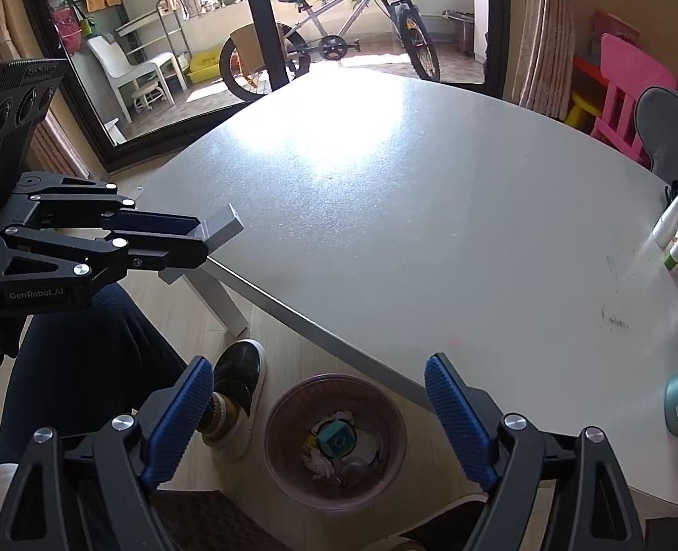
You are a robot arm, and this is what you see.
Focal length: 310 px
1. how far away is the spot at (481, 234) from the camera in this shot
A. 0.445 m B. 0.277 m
B
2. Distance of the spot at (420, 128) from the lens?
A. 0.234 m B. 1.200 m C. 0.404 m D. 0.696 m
C
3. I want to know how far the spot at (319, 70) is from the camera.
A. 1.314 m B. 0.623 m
B
